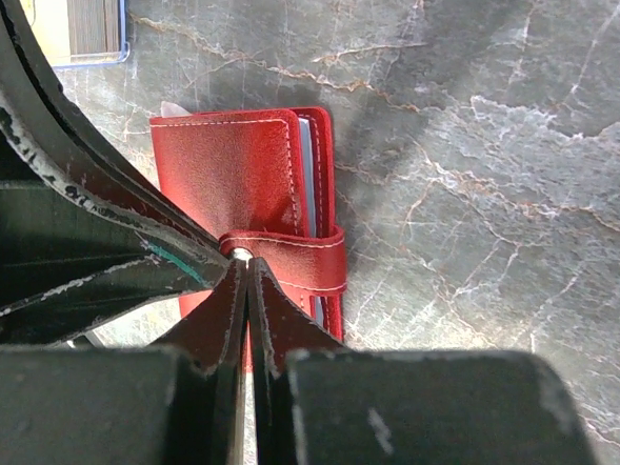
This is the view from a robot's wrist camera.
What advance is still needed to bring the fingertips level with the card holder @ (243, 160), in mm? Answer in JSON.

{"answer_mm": 33}

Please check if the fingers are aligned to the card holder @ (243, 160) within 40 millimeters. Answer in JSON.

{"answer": true}

